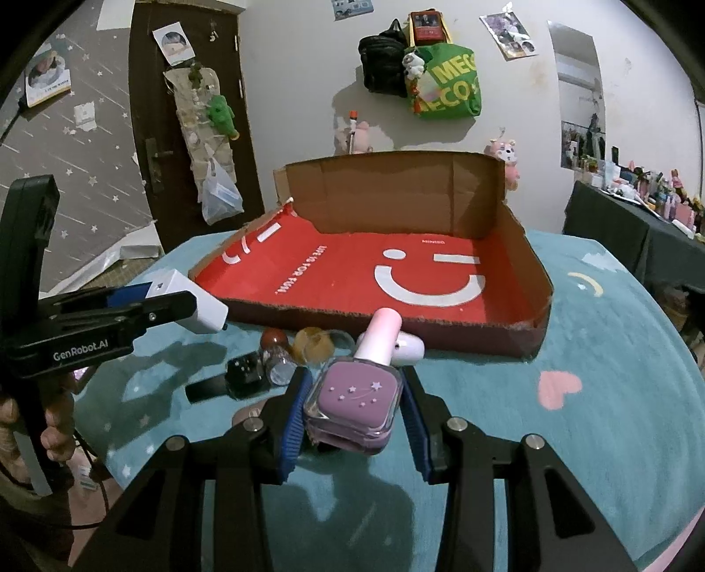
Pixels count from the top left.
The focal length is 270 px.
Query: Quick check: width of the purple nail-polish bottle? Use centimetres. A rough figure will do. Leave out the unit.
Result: 3
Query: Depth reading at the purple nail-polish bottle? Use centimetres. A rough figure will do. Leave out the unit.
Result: 9
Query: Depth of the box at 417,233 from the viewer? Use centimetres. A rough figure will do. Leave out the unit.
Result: 42
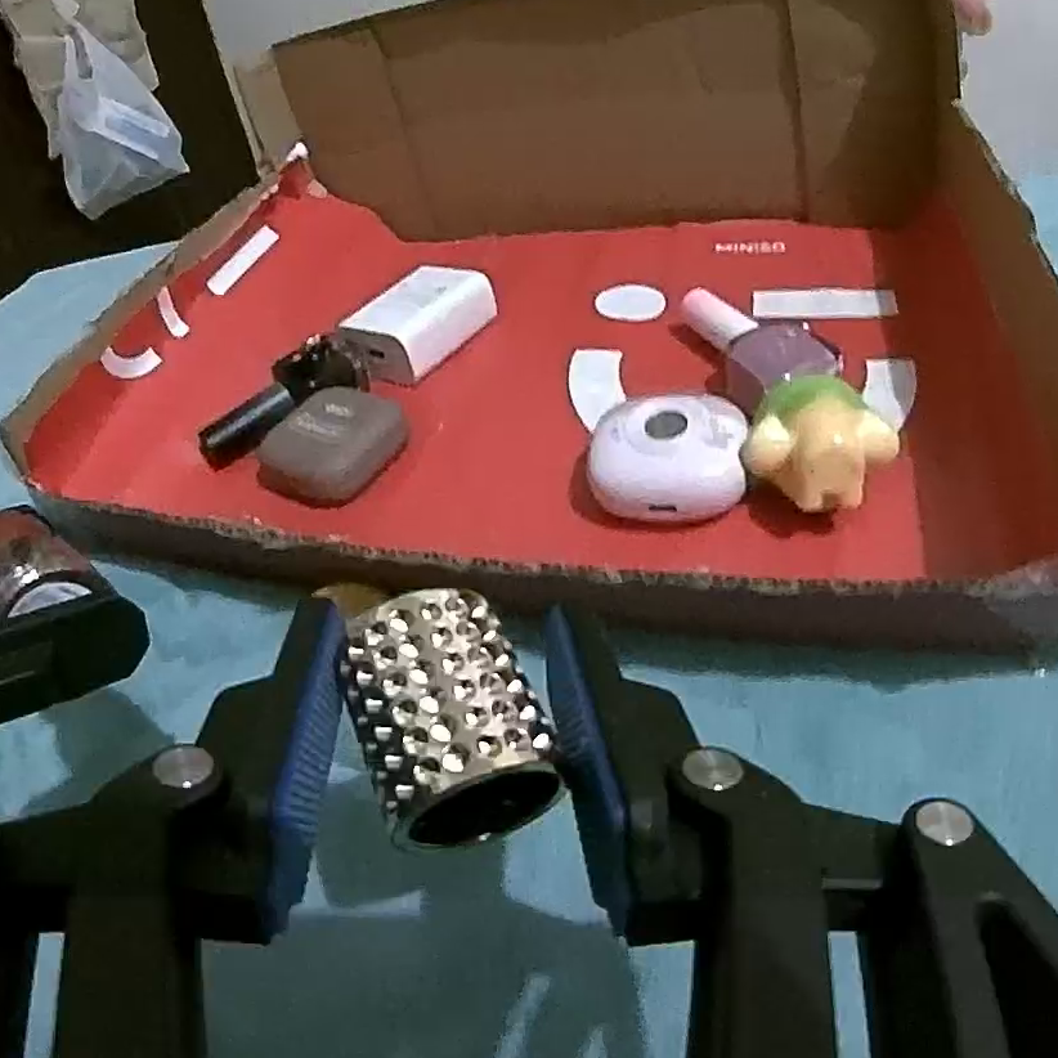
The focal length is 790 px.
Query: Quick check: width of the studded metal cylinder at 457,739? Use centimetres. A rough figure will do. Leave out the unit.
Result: 2
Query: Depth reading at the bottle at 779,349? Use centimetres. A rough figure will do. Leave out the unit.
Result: 26
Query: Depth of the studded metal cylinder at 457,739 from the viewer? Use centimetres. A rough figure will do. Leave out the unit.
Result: 9
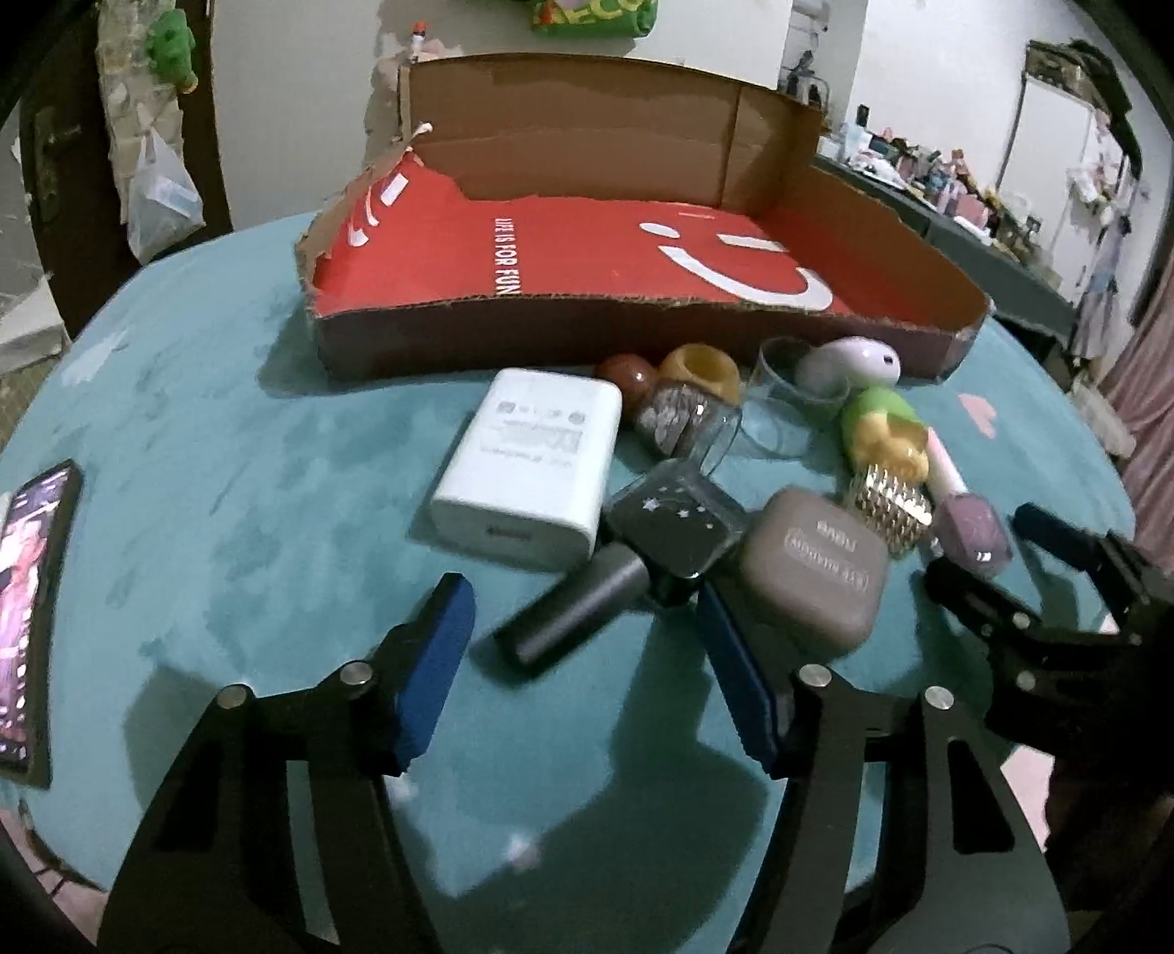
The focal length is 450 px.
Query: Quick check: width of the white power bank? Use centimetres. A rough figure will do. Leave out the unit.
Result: 4
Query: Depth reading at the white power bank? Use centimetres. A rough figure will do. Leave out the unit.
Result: 12
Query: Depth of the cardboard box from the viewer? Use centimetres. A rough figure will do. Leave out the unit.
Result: 34
